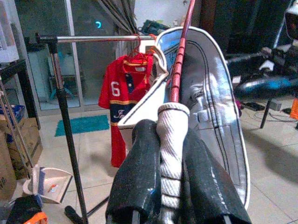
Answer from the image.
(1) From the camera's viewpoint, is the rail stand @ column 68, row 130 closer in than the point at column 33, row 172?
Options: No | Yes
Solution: Yes
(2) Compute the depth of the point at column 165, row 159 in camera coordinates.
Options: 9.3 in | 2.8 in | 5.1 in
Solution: 2.8 in
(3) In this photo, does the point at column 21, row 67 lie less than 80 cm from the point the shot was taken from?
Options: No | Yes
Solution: No
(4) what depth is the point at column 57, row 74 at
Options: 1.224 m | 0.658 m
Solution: 0.658 m
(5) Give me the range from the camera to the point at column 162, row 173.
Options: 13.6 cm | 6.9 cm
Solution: 6.9 cm
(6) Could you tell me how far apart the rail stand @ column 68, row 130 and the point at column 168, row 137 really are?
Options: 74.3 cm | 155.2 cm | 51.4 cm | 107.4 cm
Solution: 74.3 cm
